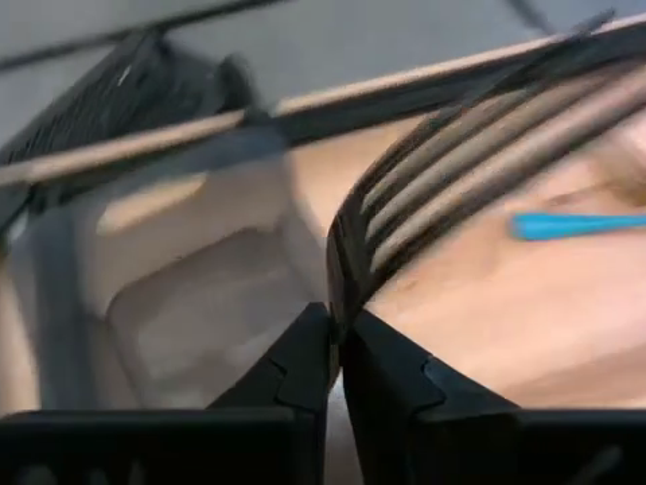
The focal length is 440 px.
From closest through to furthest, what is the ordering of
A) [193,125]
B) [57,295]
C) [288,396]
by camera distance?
[288,396] < [57,295] < [193,125]

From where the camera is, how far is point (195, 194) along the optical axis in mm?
305

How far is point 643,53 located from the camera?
0.384 meters

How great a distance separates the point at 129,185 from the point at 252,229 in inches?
3.77

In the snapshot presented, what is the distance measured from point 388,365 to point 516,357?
0.734ft

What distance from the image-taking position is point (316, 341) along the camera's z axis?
8.2 centimetres

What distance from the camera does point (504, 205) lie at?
314 mm

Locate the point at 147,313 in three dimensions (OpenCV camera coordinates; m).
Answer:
(-0.110, 0.044, 0.264)

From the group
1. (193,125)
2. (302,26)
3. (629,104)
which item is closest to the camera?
(193,125)

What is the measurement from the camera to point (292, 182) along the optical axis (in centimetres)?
31.4

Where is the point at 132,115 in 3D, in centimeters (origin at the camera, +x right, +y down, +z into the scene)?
(-15.1, -10.1, 33.5)

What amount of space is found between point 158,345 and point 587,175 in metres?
0.319

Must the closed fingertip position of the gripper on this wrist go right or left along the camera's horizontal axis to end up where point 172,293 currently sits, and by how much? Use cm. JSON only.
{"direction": "left", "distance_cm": 9.8}

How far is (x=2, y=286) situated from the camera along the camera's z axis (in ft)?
0.869

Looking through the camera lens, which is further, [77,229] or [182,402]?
[77,229]

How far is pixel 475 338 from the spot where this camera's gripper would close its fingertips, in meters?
0.187

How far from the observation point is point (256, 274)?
0.919 ft

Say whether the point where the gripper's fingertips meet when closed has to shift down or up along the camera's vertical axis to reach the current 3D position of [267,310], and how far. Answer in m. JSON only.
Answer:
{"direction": "down", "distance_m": 0.022}

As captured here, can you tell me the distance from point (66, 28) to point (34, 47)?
0.411 ft

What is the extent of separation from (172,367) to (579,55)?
0.392 m

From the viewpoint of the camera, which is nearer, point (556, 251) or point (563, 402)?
point (563, 402)

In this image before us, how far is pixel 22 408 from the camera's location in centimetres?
23.4

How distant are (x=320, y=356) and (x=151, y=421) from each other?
44 mm

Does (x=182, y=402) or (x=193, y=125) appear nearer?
(x=182, y=402)

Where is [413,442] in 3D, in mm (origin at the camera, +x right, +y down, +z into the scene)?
(12, 27, 59)

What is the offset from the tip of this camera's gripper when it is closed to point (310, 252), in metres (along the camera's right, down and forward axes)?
(-0.012, -0.013, 0.180)

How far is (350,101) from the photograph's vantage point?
0.333m
